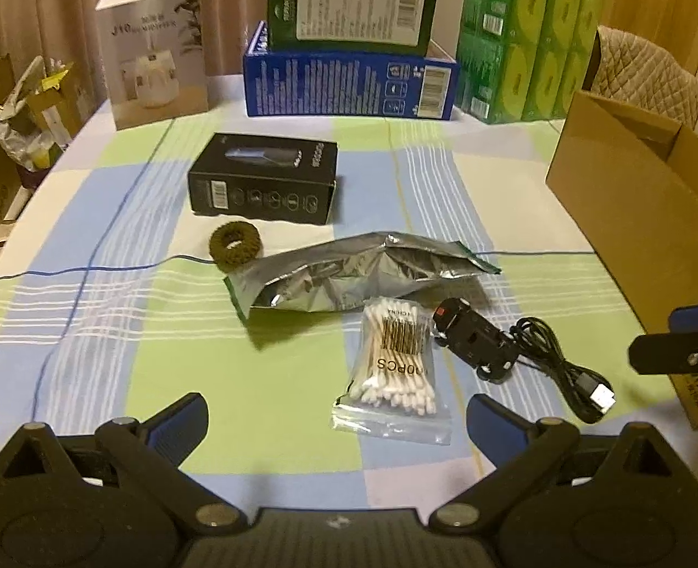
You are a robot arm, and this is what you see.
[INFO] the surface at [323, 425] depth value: 236 millimetres.
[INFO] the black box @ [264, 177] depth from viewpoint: 329 millimetres.
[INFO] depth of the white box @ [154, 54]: 416 millimetres.
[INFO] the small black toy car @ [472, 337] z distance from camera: 268 millimetres.
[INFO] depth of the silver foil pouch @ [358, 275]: 275 millimetres.
